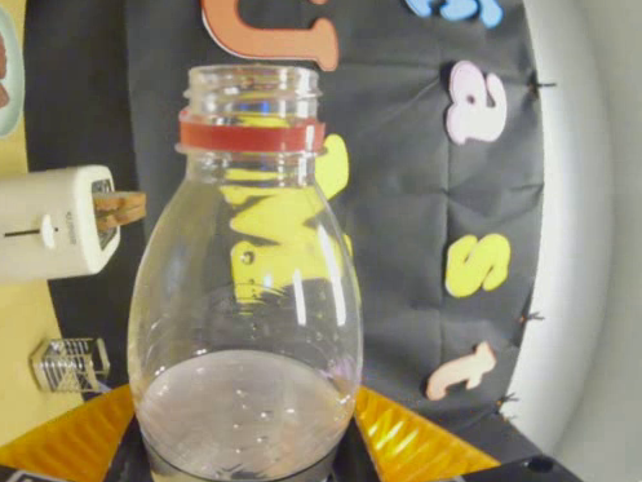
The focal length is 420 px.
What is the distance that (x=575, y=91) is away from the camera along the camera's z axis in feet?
4.54

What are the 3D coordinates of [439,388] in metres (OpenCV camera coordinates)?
(0.401, 0.542, 1.265)

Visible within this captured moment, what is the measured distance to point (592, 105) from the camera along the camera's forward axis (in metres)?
1.46

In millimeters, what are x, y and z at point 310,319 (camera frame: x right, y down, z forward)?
(-2, 19, 90)

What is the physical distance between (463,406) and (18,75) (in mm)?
1645

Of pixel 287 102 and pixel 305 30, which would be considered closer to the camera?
pixel 287 102

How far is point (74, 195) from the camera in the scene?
36.4 centimetres

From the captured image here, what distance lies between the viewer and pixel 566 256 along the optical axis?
149.8 centimetres

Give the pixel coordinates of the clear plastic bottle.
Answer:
[244,308]

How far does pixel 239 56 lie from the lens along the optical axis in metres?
0.74

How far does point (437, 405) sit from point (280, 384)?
1399 mm

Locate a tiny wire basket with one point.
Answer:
[71,365]

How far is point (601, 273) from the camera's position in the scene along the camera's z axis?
1.67 metres

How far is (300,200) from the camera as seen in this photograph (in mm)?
91

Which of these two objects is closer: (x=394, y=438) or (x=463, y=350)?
(x=394, y=438)

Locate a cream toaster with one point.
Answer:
[35, 225]

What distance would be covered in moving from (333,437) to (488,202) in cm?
118.9

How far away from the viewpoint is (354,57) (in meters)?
0.86

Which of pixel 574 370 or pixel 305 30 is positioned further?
pixel 574 370

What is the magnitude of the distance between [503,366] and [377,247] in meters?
0.85
